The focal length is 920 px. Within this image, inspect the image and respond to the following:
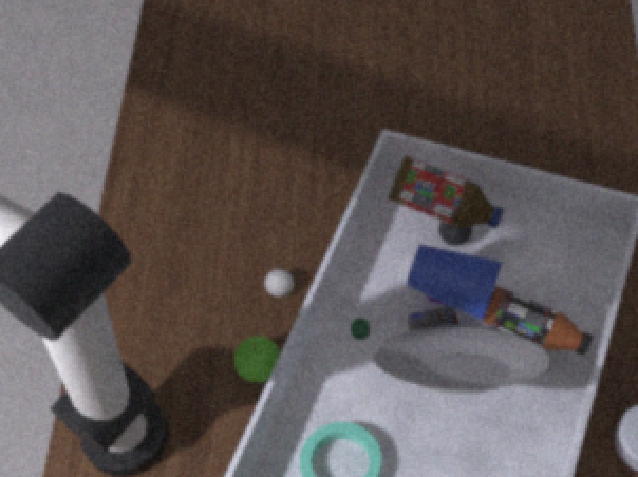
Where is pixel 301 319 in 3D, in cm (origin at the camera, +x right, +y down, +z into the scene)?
(-2.3, 10.9, 122.7)

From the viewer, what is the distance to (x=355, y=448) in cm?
119.1

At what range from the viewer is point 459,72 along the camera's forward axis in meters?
1.562

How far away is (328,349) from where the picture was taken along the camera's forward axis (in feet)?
4.196

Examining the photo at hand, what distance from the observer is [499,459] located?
116.7 centimetres

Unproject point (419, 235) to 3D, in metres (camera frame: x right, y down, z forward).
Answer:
(0.151, -0.004, 1.377)

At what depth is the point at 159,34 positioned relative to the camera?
1657mm

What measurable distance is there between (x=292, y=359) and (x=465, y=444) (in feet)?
0.844

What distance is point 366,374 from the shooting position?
1.252m

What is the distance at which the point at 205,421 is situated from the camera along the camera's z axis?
1.234 m

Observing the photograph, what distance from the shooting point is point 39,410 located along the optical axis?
7.573 ft

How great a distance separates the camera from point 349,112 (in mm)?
1528

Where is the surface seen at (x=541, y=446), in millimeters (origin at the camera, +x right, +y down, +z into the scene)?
(293, 273, 1172)
